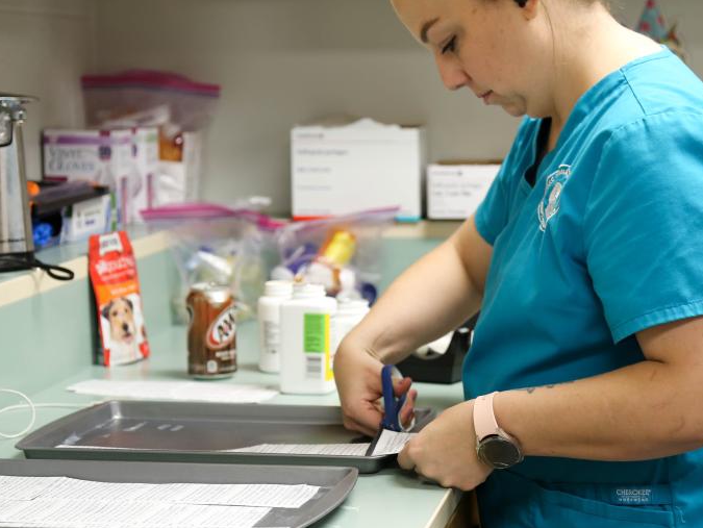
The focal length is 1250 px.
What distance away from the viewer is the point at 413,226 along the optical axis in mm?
2578

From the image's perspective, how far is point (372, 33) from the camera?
2.74 metres

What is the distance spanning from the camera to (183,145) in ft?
8.85

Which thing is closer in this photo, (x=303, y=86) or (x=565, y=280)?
(x=565, y=280)

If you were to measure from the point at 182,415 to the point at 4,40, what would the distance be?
0.93 meters

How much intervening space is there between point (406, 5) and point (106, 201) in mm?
1032

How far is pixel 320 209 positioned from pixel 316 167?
9cm

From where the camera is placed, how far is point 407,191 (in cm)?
257

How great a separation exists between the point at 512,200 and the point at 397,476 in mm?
429

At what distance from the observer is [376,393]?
1660mm

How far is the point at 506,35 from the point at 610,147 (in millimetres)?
206

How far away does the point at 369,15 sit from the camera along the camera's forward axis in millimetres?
2739

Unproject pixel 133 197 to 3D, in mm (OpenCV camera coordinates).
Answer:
(-434, -133, 2505)

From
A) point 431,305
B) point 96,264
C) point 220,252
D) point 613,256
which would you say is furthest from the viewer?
point 220,252

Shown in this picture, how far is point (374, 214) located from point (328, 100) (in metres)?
0.37

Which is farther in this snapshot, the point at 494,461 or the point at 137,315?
the point at 137,315

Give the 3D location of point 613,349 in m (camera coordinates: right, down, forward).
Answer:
(0.29, 0.09, 1.36)

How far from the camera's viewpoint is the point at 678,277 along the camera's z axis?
1207 millimetres

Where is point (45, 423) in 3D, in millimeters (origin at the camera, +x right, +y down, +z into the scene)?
(-429, 223, 1766)

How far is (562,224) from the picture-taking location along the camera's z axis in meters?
1.33

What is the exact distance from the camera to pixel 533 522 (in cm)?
147

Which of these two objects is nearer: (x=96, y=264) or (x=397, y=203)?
(x=96, y=264)

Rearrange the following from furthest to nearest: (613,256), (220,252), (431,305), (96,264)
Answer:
(220,252) > (96,264) > (431,305) > (613,256)
